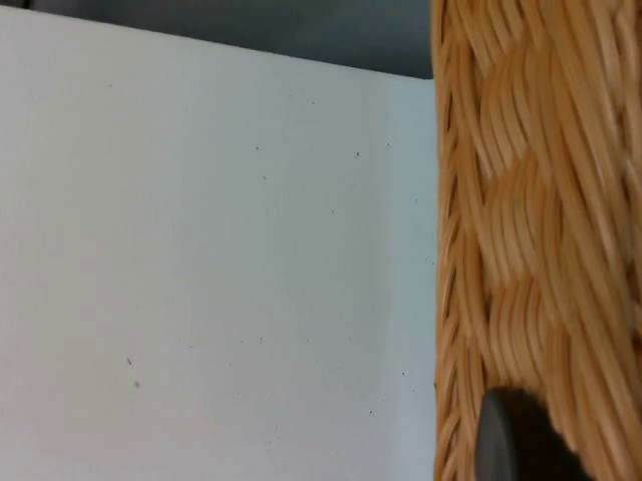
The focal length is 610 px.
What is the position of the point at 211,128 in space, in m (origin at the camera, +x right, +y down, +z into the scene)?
(-0.061, -0.066, 0.333)

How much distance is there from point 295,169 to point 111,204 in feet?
0.352

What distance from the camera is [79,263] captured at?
283 mm

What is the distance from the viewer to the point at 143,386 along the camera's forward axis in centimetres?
28.8

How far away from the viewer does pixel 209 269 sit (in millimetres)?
316

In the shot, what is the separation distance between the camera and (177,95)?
32.6 cm

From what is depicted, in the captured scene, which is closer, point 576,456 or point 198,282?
point 576,456

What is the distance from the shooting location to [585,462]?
0.280 feet

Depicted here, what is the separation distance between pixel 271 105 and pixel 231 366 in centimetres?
15.1

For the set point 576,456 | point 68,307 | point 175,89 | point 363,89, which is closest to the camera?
point 576,456

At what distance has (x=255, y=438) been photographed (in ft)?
1.020

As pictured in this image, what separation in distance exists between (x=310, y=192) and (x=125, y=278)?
11.8 centimetres

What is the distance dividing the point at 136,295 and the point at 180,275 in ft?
0.077

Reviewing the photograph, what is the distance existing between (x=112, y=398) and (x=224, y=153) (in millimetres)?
138

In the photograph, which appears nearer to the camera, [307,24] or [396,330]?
[396,330]

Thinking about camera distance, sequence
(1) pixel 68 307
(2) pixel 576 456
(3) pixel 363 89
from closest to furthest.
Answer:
(2) pixel 576 456
(1) pixel 68 307
(3) pixel 363 89

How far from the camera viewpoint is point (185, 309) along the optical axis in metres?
0.305

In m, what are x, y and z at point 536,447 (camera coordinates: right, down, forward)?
(0.031, 0.029, 0.090)

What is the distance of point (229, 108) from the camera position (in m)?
0.342

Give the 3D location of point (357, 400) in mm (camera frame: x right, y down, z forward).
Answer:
(18, 84, 347)

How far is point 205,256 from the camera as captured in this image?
1.038ft

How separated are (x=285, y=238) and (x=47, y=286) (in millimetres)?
124

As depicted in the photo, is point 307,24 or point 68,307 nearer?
point 68,307
